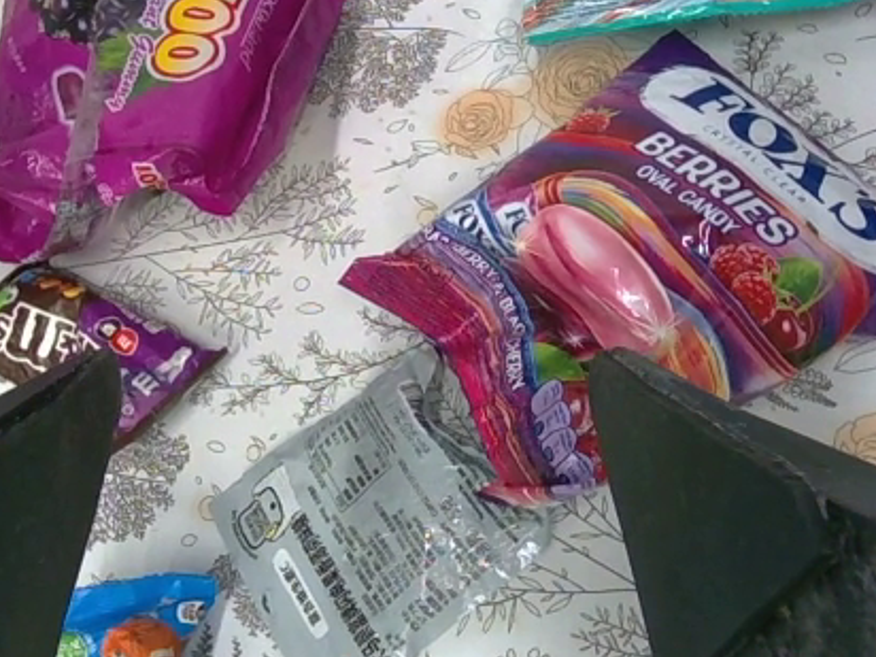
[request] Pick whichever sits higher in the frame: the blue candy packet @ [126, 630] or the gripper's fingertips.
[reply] The gripper's fingertips.
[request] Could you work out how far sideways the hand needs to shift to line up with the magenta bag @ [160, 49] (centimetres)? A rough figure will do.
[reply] Left by 7 centimetres.
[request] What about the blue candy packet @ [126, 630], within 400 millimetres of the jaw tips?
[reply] Yes.
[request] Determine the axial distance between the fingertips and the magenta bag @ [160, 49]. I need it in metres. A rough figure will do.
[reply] Around 0.17 metres.
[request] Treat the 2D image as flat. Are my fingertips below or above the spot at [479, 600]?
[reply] Above.
